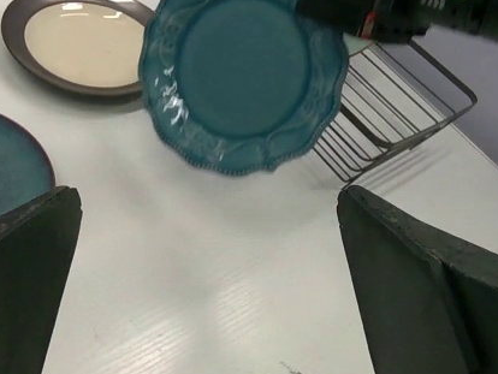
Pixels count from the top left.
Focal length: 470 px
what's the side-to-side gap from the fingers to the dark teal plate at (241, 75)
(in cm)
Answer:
2.0 right
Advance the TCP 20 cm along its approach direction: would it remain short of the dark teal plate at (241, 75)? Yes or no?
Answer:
yes
